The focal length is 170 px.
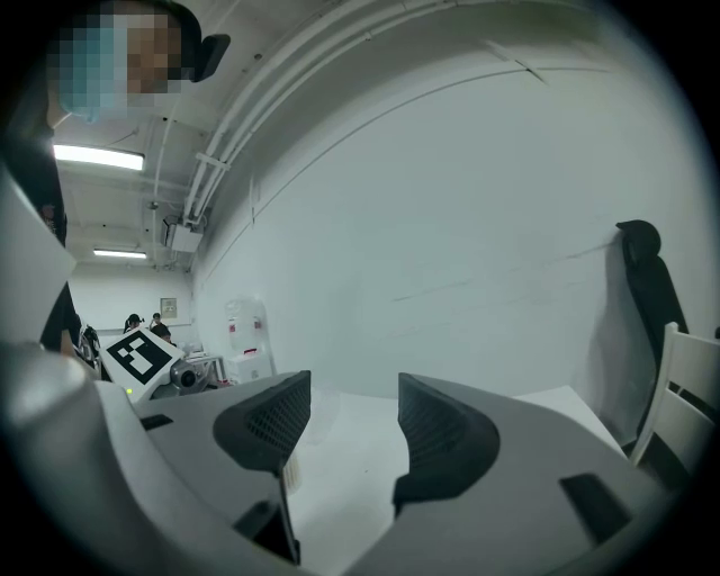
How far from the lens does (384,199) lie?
0.753 m

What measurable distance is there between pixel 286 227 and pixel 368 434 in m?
1.254

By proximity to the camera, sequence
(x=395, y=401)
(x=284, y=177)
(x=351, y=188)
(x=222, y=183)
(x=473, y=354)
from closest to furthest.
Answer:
1. (x=395, y=401)
2. (x=473, y=354)
3. (x=351, y=188)
4. (x=284, y=177)
5. (x=222, y=183)

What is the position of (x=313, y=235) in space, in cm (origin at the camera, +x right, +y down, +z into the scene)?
(-27.6, -32.2, 98.6)

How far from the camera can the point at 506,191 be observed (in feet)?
1.578

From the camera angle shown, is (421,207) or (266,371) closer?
(421,207)

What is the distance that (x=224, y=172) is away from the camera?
1.308 meters

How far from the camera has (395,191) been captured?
28.47 inches

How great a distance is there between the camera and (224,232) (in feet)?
6.234

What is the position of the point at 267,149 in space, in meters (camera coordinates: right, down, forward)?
(-1.030, -1.572, 1.454)

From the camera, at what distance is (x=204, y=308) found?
2495 millimetres

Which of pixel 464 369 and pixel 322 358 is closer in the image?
pixel 464 369

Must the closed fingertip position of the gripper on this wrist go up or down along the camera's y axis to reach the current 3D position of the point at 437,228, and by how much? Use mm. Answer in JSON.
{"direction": "up", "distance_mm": 295}

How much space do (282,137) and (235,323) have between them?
5.971 feet

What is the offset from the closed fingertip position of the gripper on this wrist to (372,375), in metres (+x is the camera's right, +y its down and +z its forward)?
(0.074, 0.363, 0.659)

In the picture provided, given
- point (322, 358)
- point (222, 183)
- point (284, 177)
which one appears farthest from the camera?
point (222, 183)

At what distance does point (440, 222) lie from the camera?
0.624 metres

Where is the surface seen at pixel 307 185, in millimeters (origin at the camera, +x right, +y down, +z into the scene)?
(-352, -714, 1039)

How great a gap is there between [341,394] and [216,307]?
2.455 metres

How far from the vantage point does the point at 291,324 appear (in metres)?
1.078

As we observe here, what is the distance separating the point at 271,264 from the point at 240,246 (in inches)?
28.91

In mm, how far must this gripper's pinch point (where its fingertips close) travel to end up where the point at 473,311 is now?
626

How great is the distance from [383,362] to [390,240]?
1.831 feet

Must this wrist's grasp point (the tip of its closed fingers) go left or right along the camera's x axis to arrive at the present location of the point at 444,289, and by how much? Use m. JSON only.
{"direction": "right", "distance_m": 0.340}

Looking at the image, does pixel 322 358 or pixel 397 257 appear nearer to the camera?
pixel 397 257

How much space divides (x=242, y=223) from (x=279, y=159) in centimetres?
78.6

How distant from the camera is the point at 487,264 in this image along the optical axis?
535 mm
